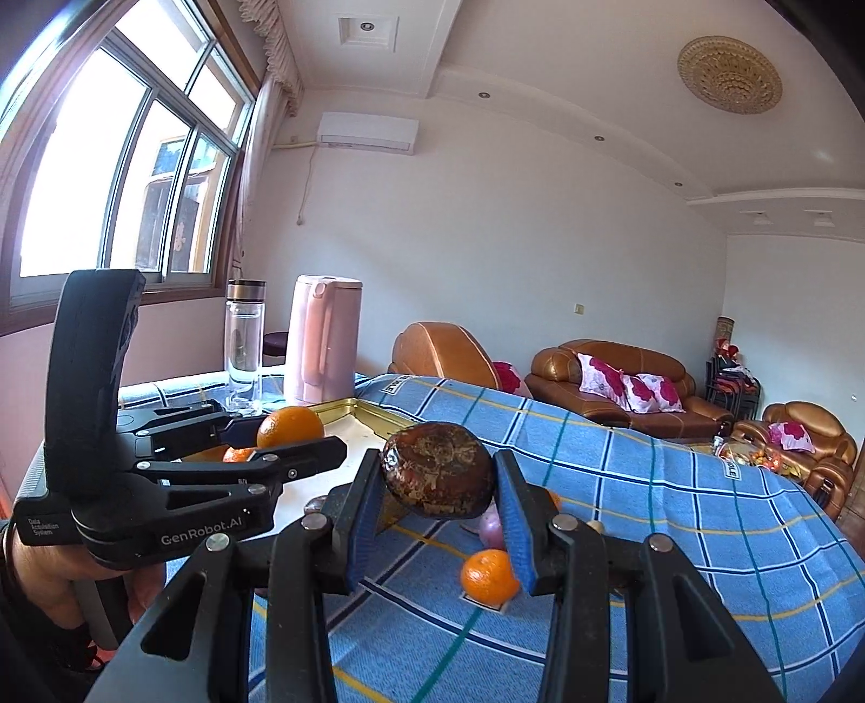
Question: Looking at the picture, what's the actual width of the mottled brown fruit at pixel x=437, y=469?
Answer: 0.037 m

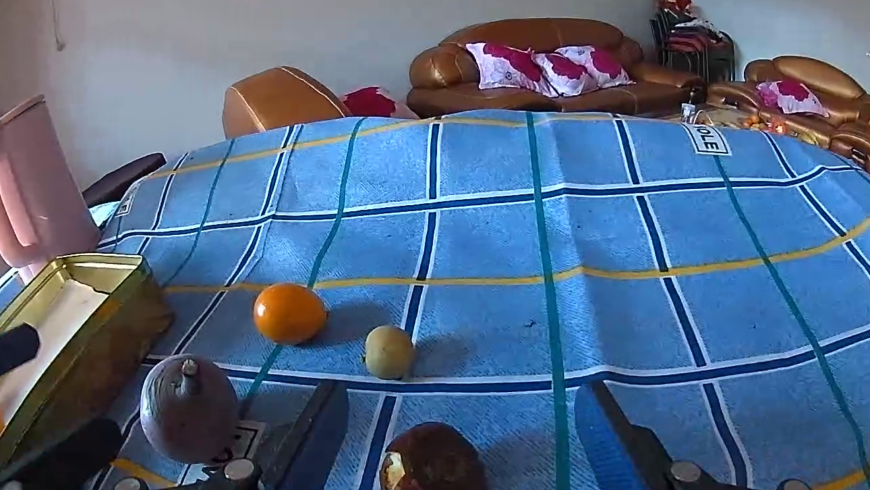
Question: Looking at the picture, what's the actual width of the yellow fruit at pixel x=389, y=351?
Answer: 0.025 m

